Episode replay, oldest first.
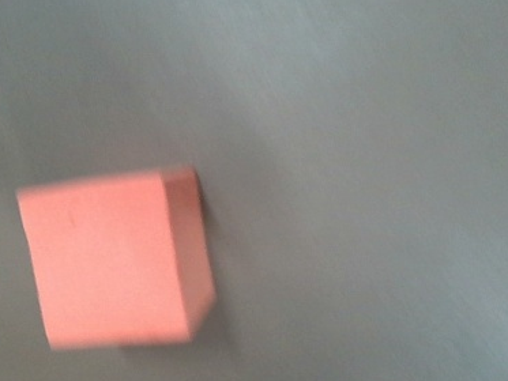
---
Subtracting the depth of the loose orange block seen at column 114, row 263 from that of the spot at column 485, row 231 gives 1.7 in.
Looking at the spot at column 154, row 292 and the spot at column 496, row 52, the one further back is the spot at column 496, row 52.
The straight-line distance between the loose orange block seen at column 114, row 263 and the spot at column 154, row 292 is 0.7 in.
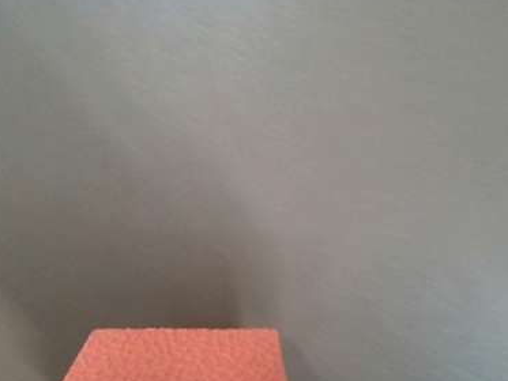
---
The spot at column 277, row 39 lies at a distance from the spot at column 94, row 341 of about 4.6 in.
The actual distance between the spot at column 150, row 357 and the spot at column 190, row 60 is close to 4.1 in.
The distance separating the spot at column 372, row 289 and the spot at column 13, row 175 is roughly 5.5 in.
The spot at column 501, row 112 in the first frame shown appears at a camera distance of 9.3 in.
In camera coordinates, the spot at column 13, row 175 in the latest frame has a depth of 7.6 in.
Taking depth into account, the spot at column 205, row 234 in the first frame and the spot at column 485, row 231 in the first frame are 5.0 in apart.
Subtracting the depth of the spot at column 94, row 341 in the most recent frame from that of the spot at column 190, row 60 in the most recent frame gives 1.7 in.
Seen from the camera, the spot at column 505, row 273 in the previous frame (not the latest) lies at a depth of 9.5 in.
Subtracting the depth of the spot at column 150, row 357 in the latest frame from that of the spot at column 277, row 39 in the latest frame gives 2.0 in.
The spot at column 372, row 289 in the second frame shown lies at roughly 7.6 in from the camera.
